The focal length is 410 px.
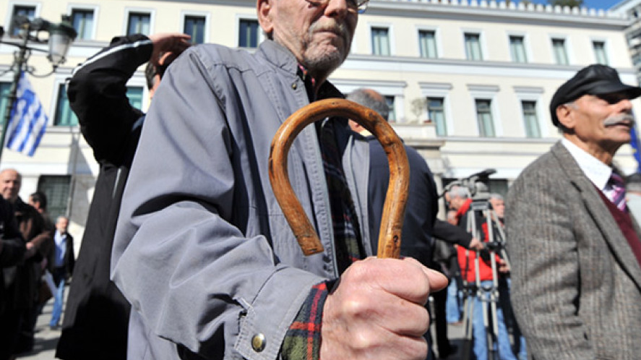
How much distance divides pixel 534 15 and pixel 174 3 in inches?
832

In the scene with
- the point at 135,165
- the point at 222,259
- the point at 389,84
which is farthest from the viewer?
the point at 389,84

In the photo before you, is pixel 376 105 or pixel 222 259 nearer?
pixel 222 259

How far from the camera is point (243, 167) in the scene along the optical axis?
105 centimetres

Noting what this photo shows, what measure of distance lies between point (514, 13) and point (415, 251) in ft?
88.5

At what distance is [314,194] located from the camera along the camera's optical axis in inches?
43.6

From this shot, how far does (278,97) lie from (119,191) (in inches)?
45.3

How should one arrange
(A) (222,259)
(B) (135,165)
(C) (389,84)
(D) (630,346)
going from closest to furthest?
(A) (222,259), (B) (135,165), (D) (630,346), (C) (389,84)

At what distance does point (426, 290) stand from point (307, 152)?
60 cm

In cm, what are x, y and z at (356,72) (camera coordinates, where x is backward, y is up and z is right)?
(-2277, 602, 207)

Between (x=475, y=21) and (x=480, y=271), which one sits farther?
(x=475, y=21)

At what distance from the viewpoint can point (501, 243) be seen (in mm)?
4214

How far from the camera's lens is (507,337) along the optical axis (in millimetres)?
4797

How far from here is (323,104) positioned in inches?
34.7

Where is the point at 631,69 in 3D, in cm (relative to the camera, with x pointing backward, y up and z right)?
(-2330, 681, 1902)

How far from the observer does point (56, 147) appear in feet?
64.8

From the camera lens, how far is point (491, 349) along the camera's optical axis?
3.61m

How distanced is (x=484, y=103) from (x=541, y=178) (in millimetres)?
23477

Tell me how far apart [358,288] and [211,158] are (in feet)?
1.64

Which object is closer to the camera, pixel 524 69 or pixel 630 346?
pixel 630 346

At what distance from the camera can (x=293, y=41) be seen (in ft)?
4.59

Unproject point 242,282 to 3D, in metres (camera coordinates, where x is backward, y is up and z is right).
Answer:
(-0.71, -0.17, -0.13)

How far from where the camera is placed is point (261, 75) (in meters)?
1.24
